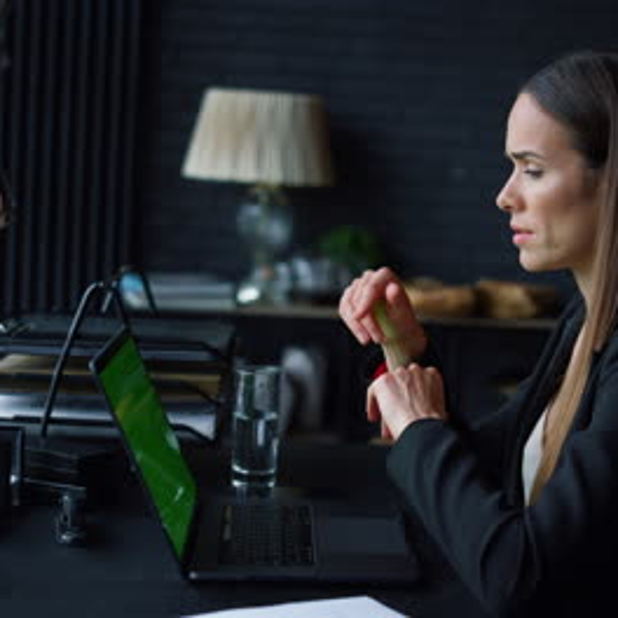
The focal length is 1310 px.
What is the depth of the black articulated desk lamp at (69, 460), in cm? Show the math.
Edge pixels: (118, 276), (50, 490)
Physical span ≈ 32.9 cm
Apparent span = √((118 − 50)² + (490 − 276)²) = 225 px
Distance = focal length × physical span / apparent span = 1310 × 32.9 / 225 = 191.6 cm
